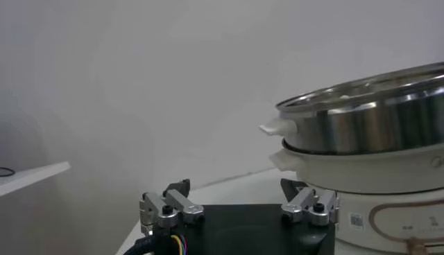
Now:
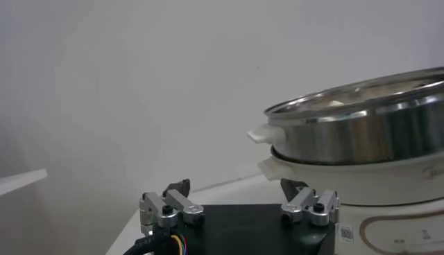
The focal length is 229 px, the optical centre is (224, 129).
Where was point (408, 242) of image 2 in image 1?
[417, 229]
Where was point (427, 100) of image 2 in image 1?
[435, 91]
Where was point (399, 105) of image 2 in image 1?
[408, 96]
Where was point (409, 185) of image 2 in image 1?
[418, 173]
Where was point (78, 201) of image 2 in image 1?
[94, 194]
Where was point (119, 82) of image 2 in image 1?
[134, 80]
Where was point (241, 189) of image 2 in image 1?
[251, 183]
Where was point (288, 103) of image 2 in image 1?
[299, 98]
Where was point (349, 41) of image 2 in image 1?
[359, 36]
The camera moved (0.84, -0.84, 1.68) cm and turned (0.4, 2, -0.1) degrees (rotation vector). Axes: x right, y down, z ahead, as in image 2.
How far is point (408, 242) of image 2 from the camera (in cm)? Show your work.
Match in image 1: (417, 229)
Lens distortion: small
With the camera's turn undone = (417, 229) rotated by (-0.4, -2, 0.1) degrees = (404, 228)
Shift in y = 228 - 242 = -14 px
Pixels from centre = 228 - 129 = 99 px
Depth = (focal length * move down - pixels from centre * move ahead) / shift = (229 * (-0.84) - 99 * 1.68) / (-14) = (-192.36 - 166.32) / (-14) = -358.68 / (-14) = 25.6 cm
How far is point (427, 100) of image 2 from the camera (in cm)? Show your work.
Match in image 1: (435, 91)
Lens distortion: small
With the camera's turn undone = (435, 91) rotated by (-0.4, -2, 0.1) degrees = (421, 94)
Shift in x = 421 - 427 = -6 px, too small to triangulate
Estimated depth ≈ 22.6 cm
